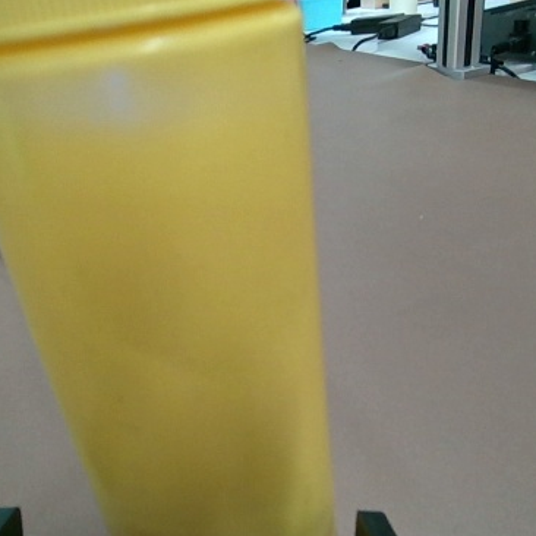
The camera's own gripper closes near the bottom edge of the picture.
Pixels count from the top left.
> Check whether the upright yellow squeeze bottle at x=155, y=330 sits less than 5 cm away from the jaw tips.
nope
